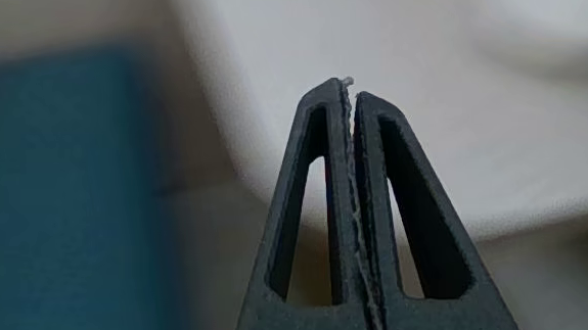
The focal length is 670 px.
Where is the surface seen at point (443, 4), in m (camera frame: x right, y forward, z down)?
(0.180, 0.797, -0.195)

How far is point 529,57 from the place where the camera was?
644 mm

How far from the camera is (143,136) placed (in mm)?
1148

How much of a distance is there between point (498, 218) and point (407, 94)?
18.4 centimetres

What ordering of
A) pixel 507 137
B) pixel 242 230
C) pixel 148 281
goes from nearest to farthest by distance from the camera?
pixel 507 137, pixel 148 281, pixel 242 230

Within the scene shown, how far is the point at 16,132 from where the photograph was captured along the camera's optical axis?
3.823ft

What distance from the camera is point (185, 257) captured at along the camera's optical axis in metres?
1.54

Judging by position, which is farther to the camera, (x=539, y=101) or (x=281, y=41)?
(x=281, y=41)

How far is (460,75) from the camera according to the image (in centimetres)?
63.9

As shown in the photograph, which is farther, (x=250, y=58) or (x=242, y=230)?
(x=242, y=230)

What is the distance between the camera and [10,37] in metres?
1.46

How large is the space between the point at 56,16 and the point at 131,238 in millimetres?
776

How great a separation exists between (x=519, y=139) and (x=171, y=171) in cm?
130.5

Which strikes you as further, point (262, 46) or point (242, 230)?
point (242, 230)

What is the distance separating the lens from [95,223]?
36.82 inches

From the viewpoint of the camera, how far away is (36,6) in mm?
1445

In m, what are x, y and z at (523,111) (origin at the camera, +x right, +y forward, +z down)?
(0.199, 0.579, -0.047)

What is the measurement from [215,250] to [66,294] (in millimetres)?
736

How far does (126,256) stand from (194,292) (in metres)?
0.58

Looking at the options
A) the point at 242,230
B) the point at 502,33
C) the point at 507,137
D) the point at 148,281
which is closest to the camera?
the point at 507,137

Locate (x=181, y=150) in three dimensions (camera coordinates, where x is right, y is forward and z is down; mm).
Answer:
(-294, 1731, -40)

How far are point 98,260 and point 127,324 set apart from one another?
0.13 metres

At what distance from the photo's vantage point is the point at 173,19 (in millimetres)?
1546
